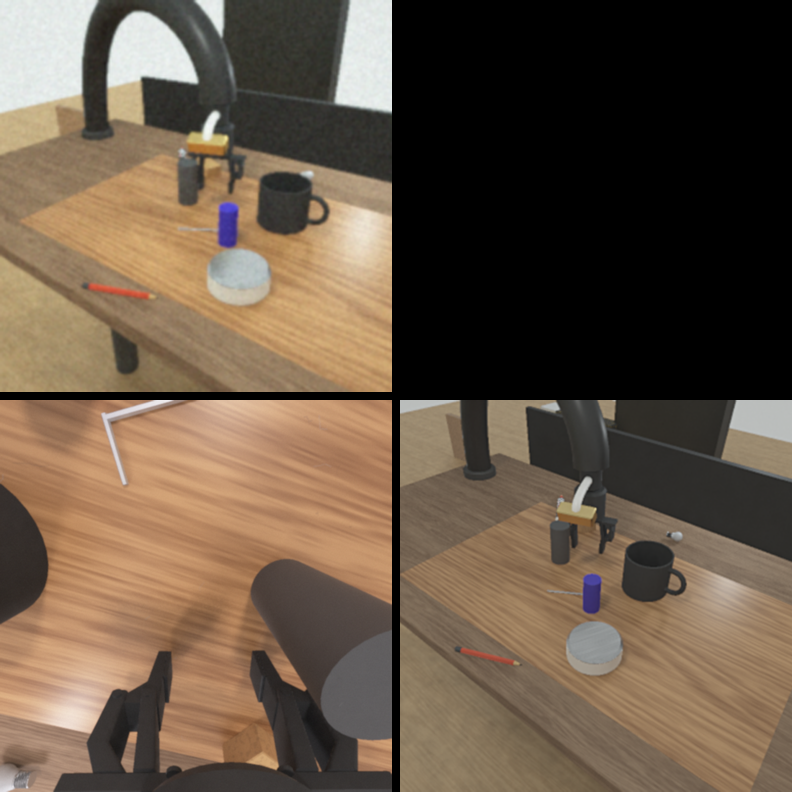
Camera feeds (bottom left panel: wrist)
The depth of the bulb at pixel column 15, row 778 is 178 millimeters.
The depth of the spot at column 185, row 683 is 159 millimeters.
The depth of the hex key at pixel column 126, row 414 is 100 millimeters.
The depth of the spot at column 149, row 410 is 101 millimeters.
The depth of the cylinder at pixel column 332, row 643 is 59 millimeters.
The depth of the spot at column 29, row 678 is 157 millimeters.
